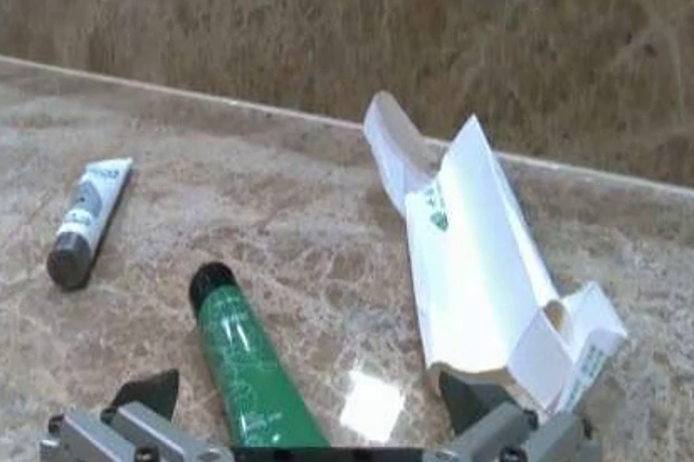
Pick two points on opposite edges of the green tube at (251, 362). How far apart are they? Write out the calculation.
Actual size ≈ 2.6 cm
Edges: (215, 382), (274, 350)
Size in the image = √((274 - 215)² + (382 - 350)²) = 67 px
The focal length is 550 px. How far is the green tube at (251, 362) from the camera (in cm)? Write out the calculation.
Distance = focal length · actual size / size in the image = 550 · 2.6 / 67 = 21.3 cm
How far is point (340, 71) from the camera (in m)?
0.410
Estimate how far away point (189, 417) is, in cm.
23.6
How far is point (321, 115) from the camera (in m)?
0.431
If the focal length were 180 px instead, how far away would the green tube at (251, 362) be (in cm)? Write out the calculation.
Distance = focal length · actual size / size in the image = 180 · 2.6 / 67 = 7.0 cm
